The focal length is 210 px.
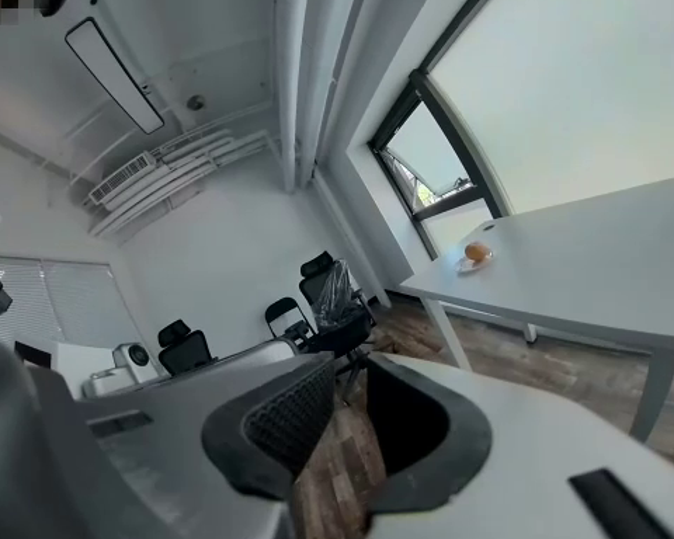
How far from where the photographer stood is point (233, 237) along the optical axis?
8.738 feet

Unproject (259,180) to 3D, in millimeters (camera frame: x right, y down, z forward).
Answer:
(-1099, -1217, 2706)

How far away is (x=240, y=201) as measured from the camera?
2.671 metres

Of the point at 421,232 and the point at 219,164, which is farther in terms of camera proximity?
the point at 219,164

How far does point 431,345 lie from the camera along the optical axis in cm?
154.6

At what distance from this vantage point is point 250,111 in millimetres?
2203

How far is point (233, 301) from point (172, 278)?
3.055 feet

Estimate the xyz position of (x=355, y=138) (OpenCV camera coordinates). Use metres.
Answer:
(0.159, -1.153, 1.650)

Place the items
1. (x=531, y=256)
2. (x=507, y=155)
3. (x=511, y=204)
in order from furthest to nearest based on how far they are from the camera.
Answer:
(x=511, y=204)
(x=507, y=155)
(x=531, y=256)

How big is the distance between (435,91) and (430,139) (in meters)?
0.474

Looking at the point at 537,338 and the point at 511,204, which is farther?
the point at 511,204

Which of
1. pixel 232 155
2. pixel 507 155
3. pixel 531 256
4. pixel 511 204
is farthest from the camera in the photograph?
pixel 232 155

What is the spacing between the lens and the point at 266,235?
273.8cm

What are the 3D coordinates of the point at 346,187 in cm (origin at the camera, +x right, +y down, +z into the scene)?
(10.2, -95.5, 234.8)

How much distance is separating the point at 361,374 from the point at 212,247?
7.734 feet

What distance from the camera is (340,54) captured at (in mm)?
887

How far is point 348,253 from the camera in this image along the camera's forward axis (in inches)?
115.64

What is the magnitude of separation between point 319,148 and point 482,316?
7.269 feet

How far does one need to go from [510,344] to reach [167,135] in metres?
3.961

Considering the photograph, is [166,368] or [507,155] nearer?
[507,155]

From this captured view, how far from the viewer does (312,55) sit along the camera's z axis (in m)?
0.824

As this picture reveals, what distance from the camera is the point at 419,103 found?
1.148 m

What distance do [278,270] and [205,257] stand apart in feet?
3.292
